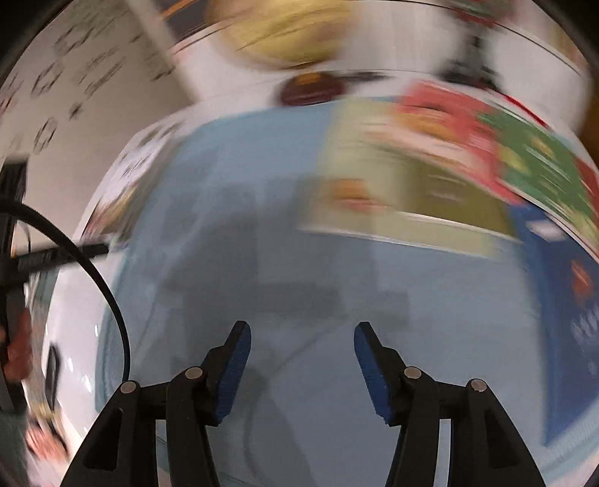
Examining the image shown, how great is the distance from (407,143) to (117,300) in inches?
14.25

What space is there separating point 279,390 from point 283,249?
10.6 cm

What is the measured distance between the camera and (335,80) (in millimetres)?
328

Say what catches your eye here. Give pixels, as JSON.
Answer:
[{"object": "dark blue book", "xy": [564, 302]}]

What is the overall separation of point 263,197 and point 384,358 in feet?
0.590

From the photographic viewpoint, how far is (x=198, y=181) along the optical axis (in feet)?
0.883

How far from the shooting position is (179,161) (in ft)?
1.037

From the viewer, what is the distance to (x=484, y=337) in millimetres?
114

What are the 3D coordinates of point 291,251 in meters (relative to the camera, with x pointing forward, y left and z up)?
(0.184, 0.006, -0.006)

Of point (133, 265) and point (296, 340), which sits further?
point (133, 265)

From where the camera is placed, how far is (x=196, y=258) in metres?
0.207

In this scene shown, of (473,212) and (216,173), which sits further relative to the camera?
(216,173)

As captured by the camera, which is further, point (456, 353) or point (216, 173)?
point (216, 173)

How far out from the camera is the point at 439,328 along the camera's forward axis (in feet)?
0.419

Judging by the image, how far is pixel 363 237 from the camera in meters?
0.173

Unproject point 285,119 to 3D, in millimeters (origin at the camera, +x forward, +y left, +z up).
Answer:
(290, 19, 170)

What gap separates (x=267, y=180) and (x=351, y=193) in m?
0.088

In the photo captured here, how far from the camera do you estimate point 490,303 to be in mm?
123
